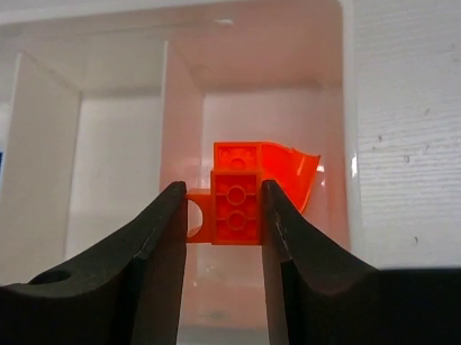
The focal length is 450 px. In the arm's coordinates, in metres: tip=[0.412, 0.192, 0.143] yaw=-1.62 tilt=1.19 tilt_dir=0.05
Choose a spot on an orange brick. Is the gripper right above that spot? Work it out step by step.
Orange brick: pixel (236, 209)
Spot straight below the gripper: (225, 190)
Offset right in the picture ≈ 0.005 m
Offset up in the picture ≈ -0.008 m
Picture right, in the arm's axes = (cos(yaw), sin(yaw)) = (cos(-1.62), sin(-1.62)) = (-0.049, -0.999)
Picture up, in the arm's axes = (-sin(yaw), cos(yaw)) = (0.999, -0.049)
Move = offset right × picture right + offset up × picture up = 0.005 × (-0.049, -0.999) + (-0.008) × (0.999, -0.049) = (-0.008, -0.005) m
Target = tip + move = (0.412, 0.192) + (-0.008, -0.005) = (0.404, 0.187) m
Length of the move = √((-0.008)² + (-0.005)²) = 0.009 m
Lined up (within 0.02 m)? 0.009 < 0.02, so yes
